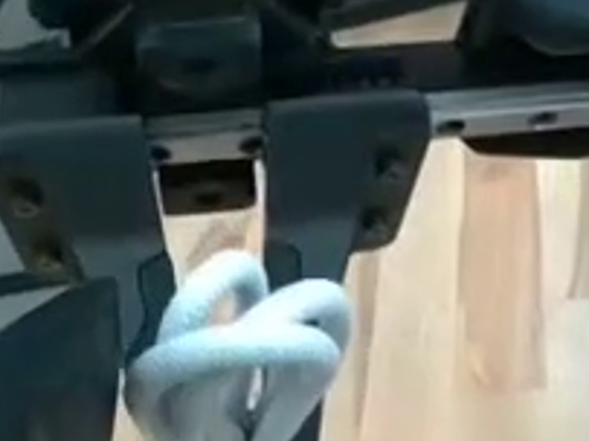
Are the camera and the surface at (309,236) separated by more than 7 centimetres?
Yes
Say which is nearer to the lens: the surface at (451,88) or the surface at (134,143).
The surface at (134,143)
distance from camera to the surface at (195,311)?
About 13.6 centimetres
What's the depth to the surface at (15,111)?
About 16.9 centimetres
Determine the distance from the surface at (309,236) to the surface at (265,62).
About 3.6 centimetres
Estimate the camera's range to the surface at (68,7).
About 17.3 centimetres
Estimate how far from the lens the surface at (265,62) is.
About 18.4 centimetres
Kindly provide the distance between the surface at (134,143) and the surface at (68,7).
About 3.2 centimetres
